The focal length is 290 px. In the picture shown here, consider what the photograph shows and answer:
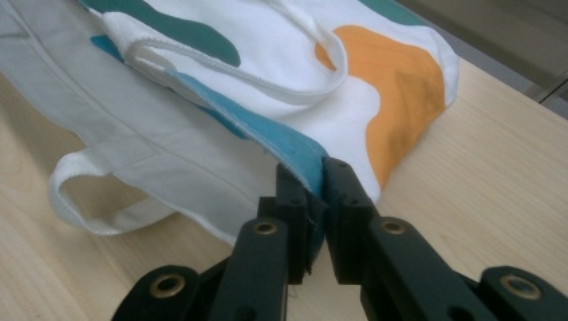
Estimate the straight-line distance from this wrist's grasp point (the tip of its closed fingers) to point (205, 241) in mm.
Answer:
98

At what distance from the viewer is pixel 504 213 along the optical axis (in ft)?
0.860

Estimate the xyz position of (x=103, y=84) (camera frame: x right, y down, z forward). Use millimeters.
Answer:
(-132, -55, 212)

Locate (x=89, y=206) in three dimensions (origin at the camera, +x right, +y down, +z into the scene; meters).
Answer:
(-0.116, 0.028, 0.173)

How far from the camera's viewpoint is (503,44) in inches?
50.74

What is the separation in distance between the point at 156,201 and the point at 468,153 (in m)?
0.299

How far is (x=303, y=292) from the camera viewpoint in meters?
0.176

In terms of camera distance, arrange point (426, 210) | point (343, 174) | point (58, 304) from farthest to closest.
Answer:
point (426, 210), point (58, 304), point (343, 174)

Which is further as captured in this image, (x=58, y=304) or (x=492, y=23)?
(x=492, y=23)

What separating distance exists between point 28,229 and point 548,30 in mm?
1678

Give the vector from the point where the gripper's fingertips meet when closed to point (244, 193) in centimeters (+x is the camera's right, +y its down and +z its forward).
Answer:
(-3.3, 1.4, 6.8)

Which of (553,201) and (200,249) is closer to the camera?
(200,249)

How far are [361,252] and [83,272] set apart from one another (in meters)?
0.152

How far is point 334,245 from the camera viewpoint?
3.19 inches

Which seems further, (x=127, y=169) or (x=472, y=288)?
(x=127, y=169)

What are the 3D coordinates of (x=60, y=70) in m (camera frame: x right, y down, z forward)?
(-0.169, -0.069, 0.219)

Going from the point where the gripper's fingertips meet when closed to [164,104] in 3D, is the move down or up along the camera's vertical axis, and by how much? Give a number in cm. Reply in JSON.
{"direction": "up", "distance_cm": 4.6}

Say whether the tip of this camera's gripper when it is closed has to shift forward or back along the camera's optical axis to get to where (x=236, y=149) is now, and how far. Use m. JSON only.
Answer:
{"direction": "forward", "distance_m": 0.078}

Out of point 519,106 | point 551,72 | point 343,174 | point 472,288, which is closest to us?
point 472,288

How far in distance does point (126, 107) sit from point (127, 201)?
0.068 metres

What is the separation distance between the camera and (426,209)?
24.1cm

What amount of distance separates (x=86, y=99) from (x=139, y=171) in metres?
0.077

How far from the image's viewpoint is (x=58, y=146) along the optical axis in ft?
0.631

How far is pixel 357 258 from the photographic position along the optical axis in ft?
0.253

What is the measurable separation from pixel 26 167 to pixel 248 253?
0.192m

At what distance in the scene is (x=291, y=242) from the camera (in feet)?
0.252

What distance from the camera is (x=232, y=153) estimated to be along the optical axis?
19.0 centimetres
